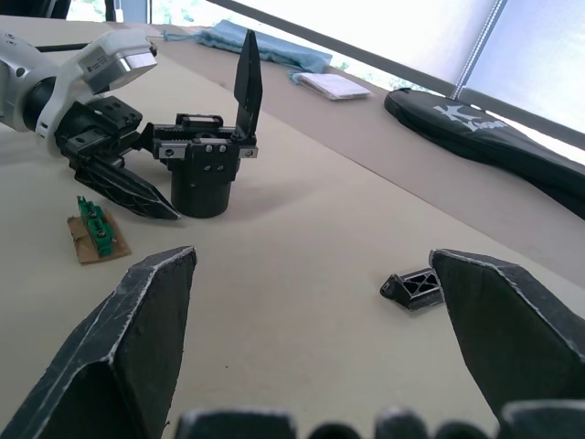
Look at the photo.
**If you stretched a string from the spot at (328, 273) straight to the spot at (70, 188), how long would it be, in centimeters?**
21 centimetres

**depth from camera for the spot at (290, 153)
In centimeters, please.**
43 centimetres

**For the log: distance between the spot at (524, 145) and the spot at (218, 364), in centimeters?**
57 centimetres

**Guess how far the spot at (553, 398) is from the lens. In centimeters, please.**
6 centimetres

